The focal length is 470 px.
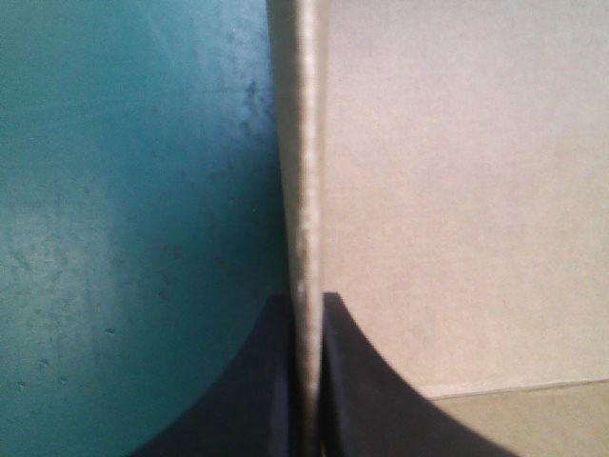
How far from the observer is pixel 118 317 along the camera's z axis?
20.2 centimetres

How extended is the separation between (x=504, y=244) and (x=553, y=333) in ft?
0.168

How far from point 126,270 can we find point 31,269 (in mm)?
37

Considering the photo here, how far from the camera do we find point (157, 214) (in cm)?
19.7

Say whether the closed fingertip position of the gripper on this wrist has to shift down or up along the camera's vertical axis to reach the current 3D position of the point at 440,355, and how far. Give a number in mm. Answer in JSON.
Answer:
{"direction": "down", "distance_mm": 37}

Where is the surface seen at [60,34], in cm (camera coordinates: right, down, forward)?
(-9.4, -6.7, 18.6)

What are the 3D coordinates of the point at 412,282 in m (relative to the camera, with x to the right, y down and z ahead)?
(0.049, 0.034, 0.208)

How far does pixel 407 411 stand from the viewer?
68mm

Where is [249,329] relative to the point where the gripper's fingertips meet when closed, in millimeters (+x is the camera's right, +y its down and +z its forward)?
(-24, 23, 86)

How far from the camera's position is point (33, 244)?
19.5 cm

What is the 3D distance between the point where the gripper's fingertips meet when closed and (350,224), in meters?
0.087

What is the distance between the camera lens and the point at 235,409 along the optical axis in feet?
0.230

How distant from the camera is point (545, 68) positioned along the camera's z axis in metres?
0.197

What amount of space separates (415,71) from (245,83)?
6.9cm

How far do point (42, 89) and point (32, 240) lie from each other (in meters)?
0.061

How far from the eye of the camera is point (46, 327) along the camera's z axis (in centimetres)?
20.0

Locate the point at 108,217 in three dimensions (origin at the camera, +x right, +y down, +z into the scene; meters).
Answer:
(-0.080, 0.005, 0.197)

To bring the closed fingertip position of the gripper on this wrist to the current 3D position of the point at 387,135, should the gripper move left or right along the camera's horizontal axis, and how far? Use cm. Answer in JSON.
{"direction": "right", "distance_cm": 3.5}

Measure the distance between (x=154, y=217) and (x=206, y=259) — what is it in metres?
0.028

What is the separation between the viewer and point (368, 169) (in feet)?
0.651

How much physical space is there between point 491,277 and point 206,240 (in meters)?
0.127

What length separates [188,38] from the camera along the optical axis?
7.51 inches
